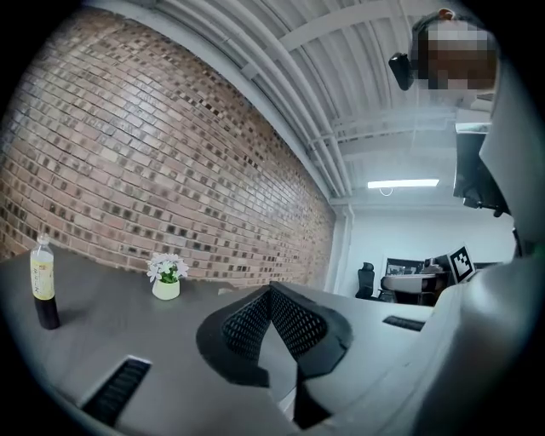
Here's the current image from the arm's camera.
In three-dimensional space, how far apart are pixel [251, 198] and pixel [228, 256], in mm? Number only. 519
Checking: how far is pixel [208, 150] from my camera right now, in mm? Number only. 784
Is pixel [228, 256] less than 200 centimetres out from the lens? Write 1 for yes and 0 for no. 1
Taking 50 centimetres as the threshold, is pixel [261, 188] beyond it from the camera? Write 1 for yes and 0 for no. 1
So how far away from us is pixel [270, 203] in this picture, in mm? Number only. 1295
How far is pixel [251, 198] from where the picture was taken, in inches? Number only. 43.5
